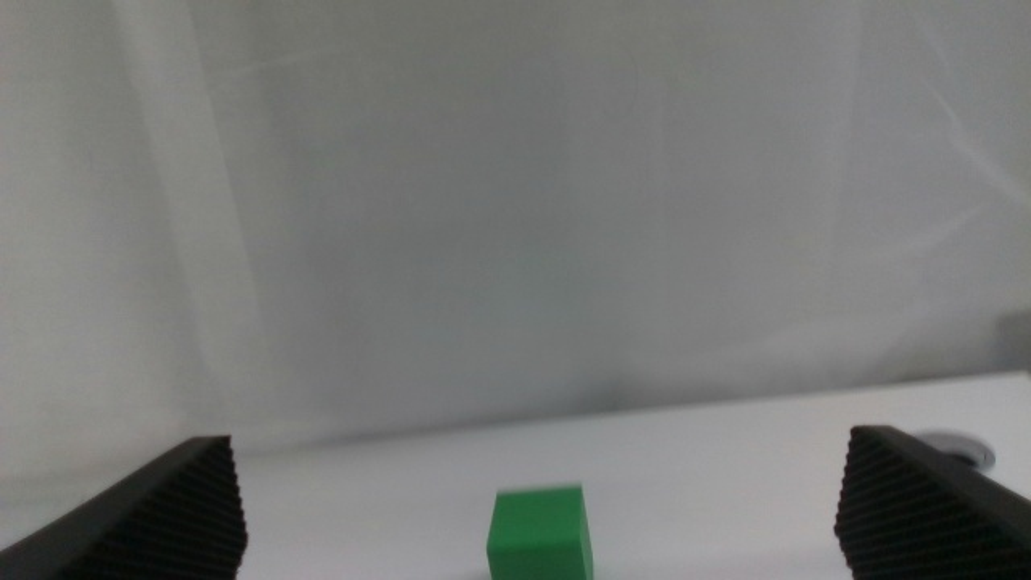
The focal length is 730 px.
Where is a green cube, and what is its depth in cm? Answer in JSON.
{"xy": [538, 540], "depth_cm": 37.0}
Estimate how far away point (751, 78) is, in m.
0.531
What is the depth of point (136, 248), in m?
0.585
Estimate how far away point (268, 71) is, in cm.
53.1
